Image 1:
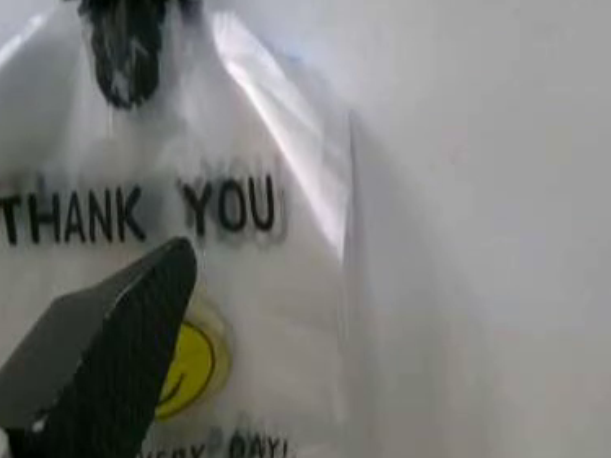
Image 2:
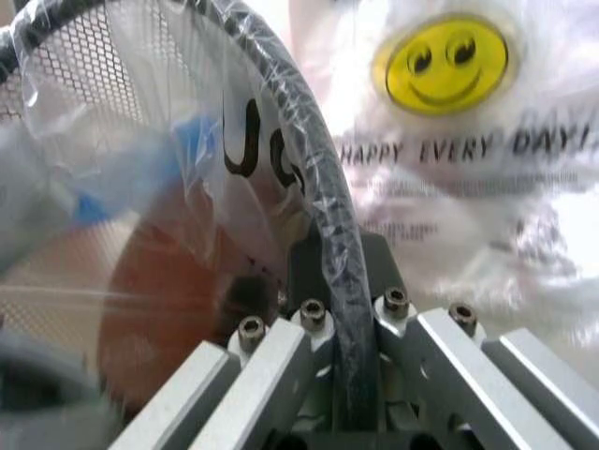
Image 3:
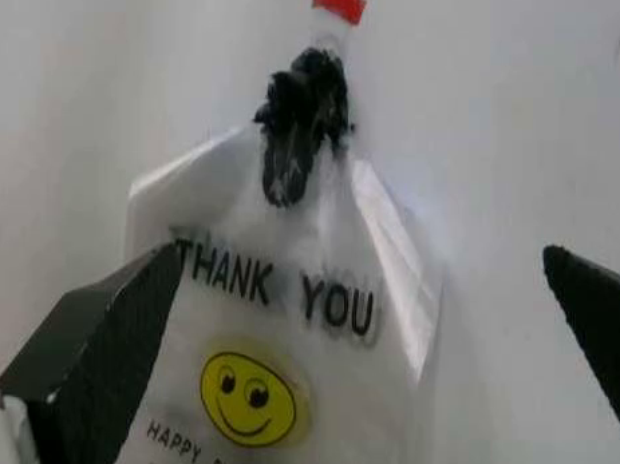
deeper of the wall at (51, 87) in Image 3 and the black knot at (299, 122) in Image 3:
The wall.
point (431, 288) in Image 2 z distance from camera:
30 centimeters.
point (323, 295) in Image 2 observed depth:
10 centimeters.
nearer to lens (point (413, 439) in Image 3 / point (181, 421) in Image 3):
Point (413, 439) in Image 3.
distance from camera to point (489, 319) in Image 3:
38 centimeters.
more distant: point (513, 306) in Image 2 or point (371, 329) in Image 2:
Point (513, 306) in Image 2.
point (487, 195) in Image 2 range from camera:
26 centimeters.
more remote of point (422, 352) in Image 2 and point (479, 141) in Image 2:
Point (479, 141) in Image 2.
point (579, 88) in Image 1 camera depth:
37 centimeters.
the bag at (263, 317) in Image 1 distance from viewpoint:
36 centimeters.
